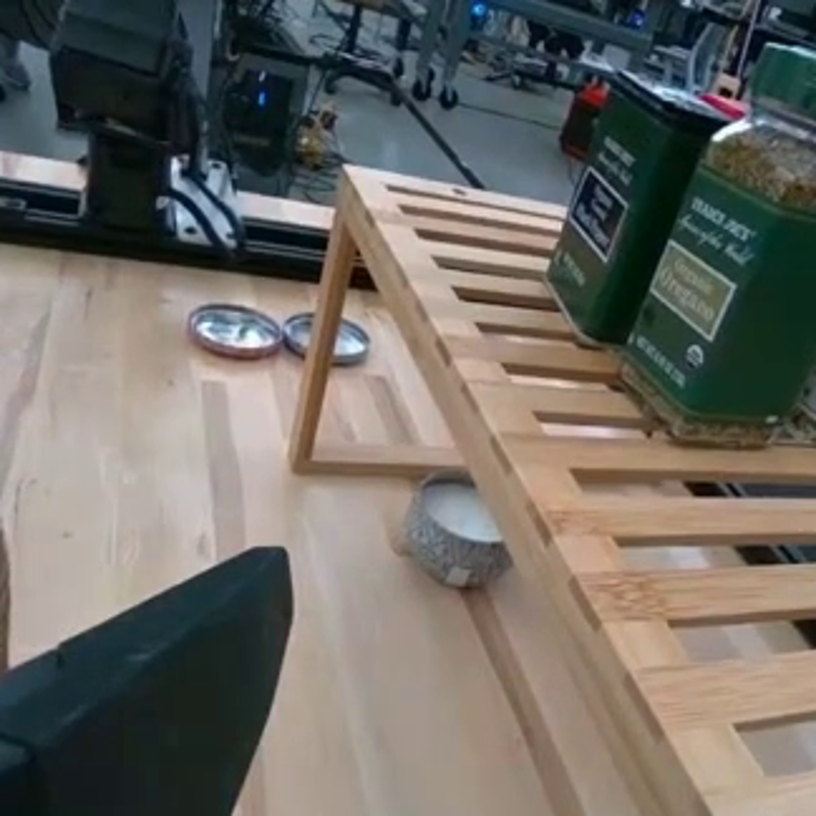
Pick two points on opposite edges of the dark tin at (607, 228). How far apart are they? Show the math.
Actual size ≈ 8.4 cm
Opposite edges: (567, 316), (674, 86)
Size in pixels = √((674 − 567)² + (316 − 86)²) = 254 px
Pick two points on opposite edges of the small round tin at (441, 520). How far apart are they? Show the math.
Actual size ≈ 6.0 cm
Opposite edges: (421, 483), (477, 585)
Size in pixels = √((477 − 421)² + (585 − 483)²) = 116 px
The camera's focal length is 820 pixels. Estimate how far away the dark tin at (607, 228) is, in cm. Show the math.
Depth = focal length × actual size / size in pixels = 820 × 8.4 / 254 = 27.1 cm
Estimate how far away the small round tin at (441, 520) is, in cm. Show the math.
Depth = focal length × actual size / size in pixels = 820 × 6.0 / 116 = 42.4 cm
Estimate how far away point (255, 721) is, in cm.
9.6
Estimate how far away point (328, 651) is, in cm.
36.1
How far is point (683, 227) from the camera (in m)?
0.240
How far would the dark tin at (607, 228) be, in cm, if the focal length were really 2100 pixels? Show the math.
Depth = focal length × actual size / size in pixels = 2100 × 8.4 / 254 = 69.4 cm
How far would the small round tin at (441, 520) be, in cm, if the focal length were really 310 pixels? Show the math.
Depth = focal length × actual size / size in pixels = 310 × 6.0 / 116 = 16.0 cm
